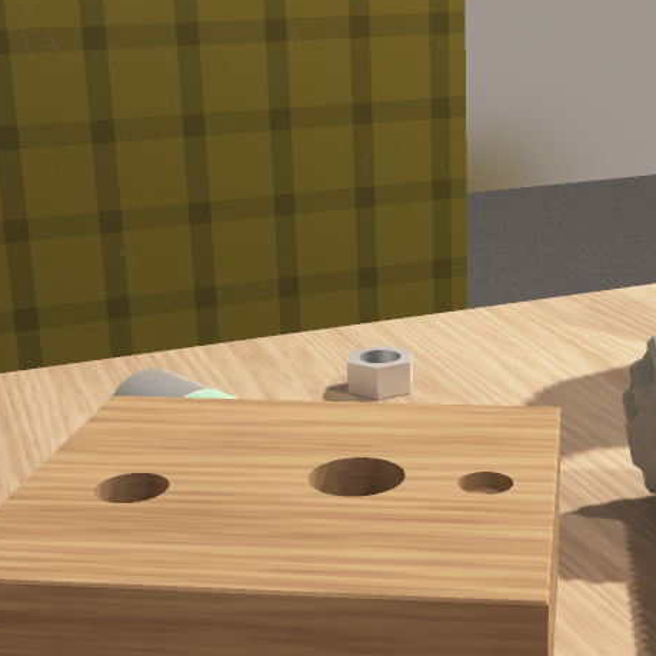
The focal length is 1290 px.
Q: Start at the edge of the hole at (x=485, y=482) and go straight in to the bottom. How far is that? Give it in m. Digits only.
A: 0.003
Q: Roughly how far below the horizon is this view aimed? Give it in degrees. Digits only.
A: 17
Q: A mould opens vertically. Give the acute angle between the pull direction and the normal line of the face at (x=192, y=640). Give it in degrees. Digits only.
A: 90
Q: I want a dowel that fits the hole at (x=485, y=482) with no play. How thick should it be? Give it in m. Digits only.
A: 0.011
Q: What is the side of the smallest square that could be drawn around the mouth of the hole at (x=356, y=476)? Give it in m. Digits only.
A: 0.019
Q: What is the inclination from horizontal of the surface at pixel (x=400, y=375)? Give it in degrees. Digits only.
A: 90
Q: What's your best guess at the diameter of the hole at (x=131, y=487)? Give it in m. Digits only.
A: 0.014
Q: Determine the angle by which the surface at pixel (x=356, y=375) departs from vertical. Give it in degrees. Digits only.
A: 0
